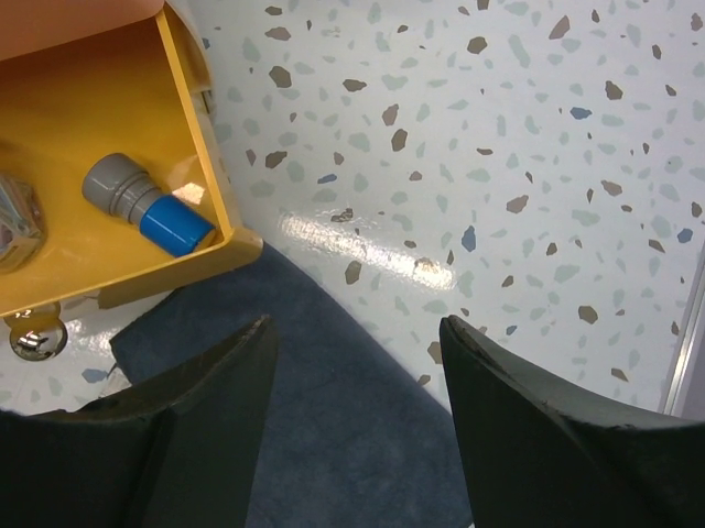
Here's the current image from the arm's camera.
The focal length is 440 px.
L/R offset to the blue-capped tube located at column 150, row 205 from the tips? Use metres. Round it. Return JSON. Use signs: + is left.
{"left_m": 0.11}

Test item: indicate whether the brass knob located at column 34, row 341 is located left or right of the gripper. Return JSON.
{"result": "left"}

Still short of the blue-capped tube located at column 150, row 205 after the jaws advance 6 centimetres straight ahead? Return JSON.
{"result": true}

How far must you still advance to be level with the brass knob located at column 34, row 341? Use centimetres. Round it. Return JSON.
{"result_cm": 2}

